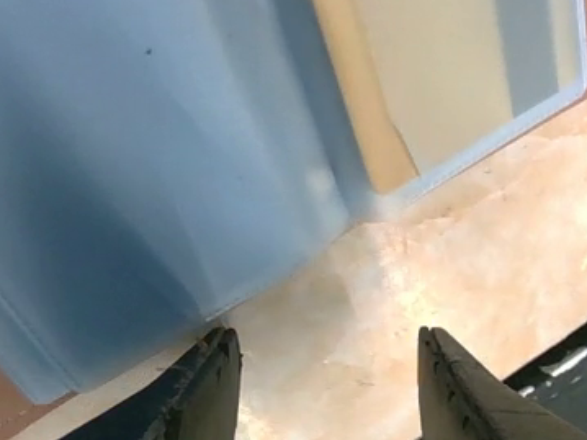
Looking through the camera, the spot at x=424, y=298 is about one hundred seventy-two millimetres away.
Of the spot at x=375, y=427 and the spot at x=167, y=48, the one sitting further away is the spot at x=375, y=427.
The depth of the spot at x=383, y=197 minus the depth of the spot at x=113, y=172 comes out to twenty-five millimetres.
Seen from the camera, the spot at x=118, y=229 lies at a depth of one hundred twenty-two millimetres.
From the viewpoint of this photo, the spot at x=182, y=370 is one hundred eighteen millimetres away.
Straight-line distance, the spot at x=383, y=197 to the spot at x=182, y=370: fifty-three millimetres.
